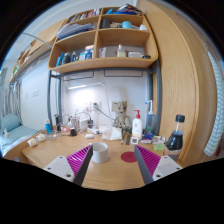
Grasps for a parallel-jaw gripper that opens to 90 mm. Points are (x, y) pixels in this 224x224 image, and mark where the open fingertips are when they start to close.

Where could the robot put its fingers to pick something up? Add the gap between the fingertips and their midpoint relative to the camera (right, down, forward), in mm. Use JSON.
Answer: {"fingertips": [[129, 141], [140, 142]], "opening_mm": 71, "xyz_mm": [138, 190, 512]}

